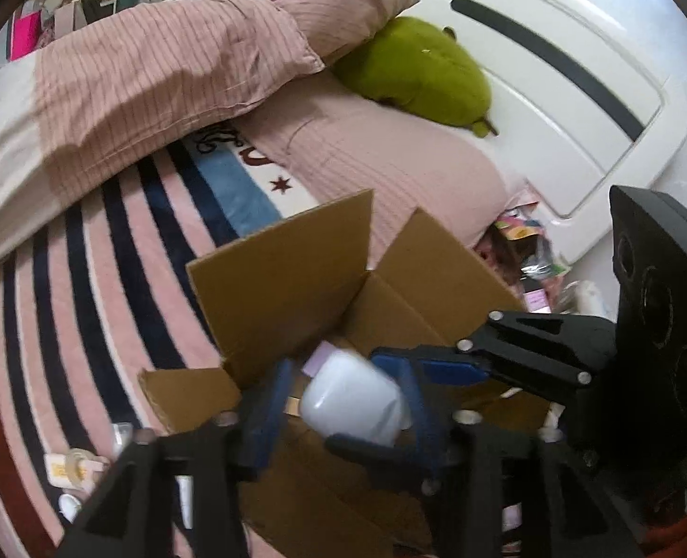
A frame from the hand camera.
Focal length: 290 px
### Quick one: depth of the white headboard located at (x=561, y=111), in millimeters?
398 millimeters

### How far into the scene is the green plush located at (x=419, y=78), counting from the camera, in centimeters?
43.0 centimeters

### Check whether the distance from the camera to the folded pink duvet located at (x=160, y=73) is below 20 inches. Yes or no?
yes

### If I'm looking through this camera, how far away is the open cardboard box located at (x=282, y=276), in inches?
6.5 inches

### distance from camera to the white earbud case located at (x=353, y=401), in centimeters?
10.3 centimeters

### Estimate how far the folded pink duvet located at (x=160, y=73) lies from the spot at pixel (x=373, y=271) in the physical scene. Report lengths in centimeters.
38.1 centimeters

